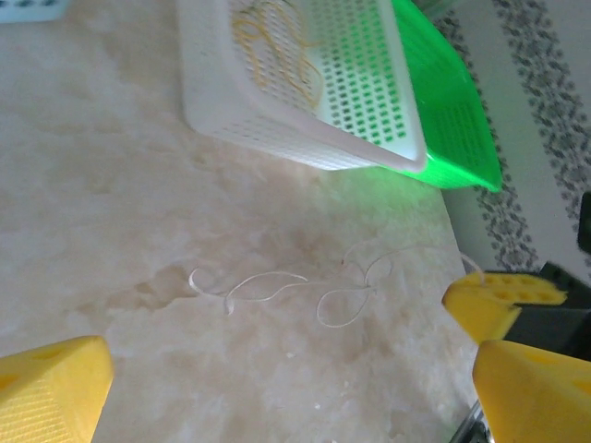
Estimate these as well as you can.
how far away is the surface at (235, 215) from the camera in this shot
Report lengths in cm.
Close to 31.5 cm.
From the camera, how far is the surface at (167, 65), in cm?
Approximately 30.4 cm.
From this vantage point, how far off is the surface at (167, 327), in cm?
It's 24.5 cm away.
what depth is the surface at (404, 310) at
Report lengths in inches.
About 18.8 in from the camera.
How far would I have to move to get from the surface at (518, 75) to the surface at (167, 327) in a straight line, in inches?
29.2 in or so.
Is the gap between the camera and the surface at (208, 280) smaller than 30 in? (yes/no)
Yes.
